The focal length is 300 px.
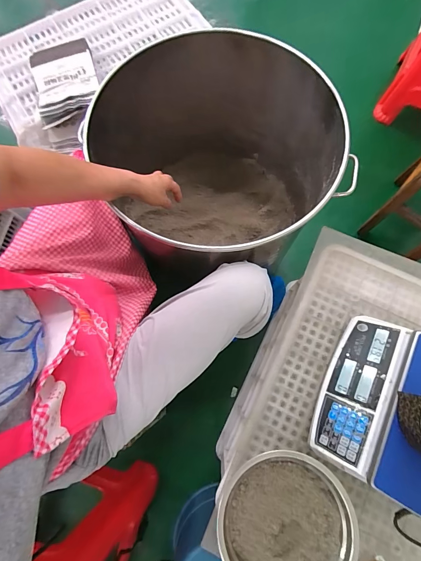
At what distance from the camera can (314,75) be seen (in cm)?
63.7

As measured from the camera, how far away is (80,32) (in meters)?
0.878

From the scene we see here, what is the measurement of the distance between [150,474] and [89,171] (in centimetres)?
83.7

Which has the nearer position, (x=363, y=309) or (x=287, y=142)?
(x=363, y=309)

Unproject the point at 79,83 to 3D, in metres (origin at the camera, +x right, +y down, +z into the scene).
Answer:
(-0.321, -0.483, 0.736)

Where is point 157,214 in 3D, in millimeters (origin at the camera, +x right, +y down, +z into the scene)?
(-157, -196, 899)

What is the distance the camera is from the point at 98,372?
39.0 centimetres

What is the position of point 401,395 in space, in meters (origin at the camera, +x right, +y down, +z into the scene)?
(0.303, 0.182, 0.477)

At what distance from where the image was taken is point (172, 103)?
87.2 centimetres

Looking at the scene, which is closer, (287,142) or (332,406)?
(332,406)

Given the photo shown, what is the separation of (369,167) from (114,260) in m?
1.109

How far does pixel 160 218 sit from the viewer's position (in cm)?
90.8

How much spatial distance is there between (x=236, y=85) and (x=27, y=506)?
2.963 feet

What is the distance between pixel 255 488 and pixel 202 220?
68.9 cm

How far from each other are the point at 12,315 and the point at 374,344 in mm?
567

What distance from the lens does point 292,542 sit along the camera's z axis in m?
0.485

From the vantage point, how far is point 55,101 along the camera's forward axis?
28.17 inches

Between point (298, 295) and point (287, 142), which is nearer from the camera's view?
point (298, 295)

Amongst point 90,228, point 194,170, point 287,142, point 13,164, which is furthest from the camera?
point 194,170

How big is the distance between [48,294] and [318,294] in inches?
20.36

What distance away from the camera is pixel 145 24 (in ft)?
2.836

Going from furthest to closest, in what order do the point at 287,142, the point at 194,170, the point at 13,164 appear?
the point at 194,170
the point at 287,142
the point at 13,164

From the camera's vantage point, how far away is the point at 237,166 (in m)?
1.036
